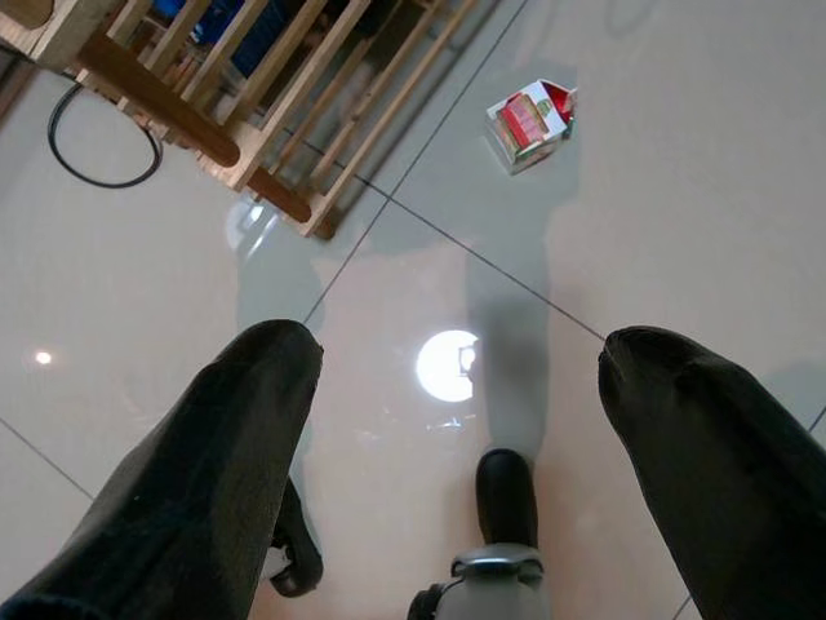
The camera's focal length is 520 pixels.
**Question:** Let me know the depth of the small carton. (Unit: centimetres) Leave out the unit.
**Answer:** 61.7

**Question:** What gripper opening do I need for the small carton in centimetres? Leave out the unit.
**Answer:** 11.6

